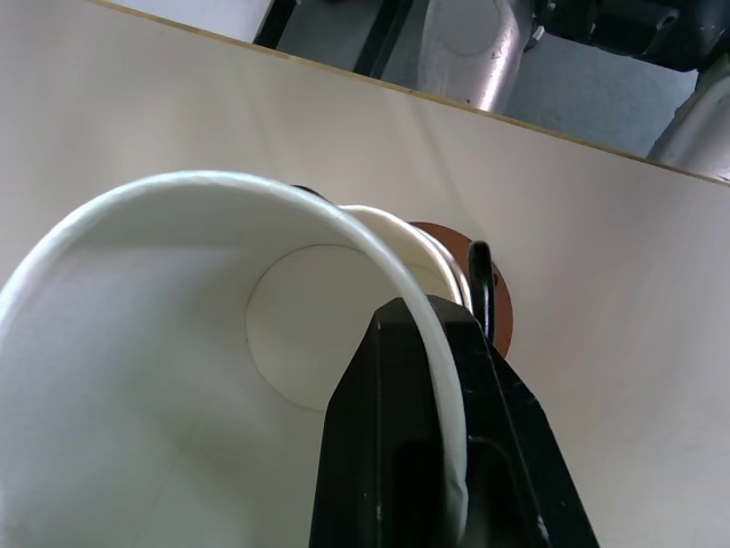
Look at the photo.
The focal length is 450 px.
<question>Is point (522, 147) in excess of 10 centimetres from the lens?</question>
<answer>yes</answer>
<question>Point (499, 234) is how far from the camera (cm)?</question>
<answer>Maybe 24.4 centimetres.</answer>
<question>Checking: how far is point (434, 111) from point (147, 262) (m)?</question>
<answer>They're about 0.196 metres apart.</answer>
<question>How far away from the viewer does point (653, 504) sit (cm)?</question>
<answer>Its depth is about 22.2 centimetres.</answer>
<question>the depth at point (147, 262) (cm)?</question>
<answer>About 8.7 centimetres from the camera.</answer>
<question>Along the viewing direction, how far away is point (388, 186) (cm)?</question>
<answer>Point (388, 186) sits about 24.7 centimetres away.</answer>
